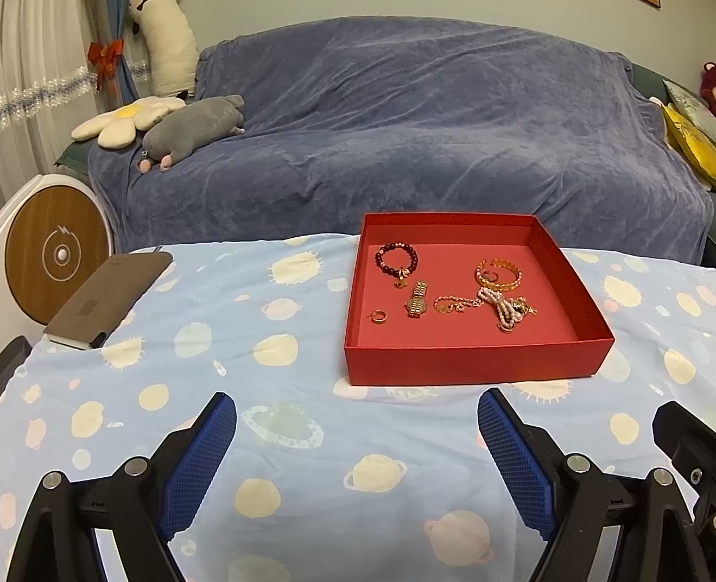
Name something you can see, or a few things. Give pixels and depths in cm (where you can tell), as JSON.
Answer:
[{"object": "beaded bracelet", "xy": [397, 259]}, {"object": "box", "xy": [470, 359], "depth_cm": 25.2}, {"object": "bangle", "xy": [499, 274]}, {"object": "pearl strand", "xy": [500, 310]}, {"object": "ring", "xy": [378, 316]}]

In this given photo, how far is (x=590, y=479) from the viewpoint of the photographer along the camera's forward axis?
5.8cm

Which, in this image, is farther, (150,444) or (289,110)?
(289,110)

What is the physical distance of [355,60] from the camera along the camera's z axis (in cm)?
107.1

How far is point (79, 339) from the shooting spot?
0.324m

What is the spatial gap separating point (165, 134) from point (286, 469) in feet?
3.786

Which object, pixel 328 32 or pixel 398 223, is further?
pixel 328 32

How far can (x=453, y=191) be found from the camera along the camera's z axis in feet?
2.680

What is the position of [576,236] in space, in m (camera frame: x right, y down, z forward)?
(0.610, -0.158, 0.791)

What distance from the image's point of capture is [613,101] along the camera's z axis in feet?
3.085

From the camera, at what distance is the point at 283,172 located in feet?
2.858

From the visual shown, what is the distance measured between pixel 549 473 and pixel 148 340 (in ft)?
1.318

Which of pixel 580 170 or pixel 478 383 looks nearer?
pixel 478 383

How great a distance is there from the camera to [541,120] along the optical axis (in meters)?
0.982

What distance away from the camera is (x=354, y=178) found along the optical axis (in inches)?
33.25

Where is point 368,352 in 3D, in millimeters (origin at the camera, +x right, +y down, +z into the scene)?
(8, 47, 255)

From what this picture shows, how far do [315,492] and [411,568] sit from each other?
0.088 metres

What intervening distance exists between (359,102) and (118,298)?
3.415 ft
